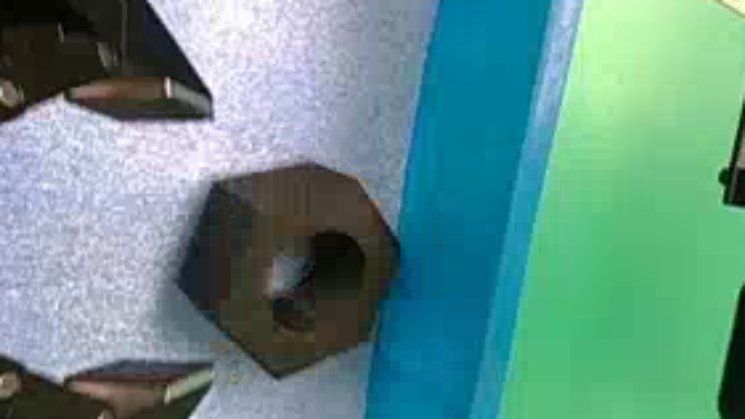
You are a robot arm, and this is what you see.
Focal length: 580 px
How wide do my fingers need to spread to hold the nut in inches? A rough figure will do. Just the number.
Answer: 4
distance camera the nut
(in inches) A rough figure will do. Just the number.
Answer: 11
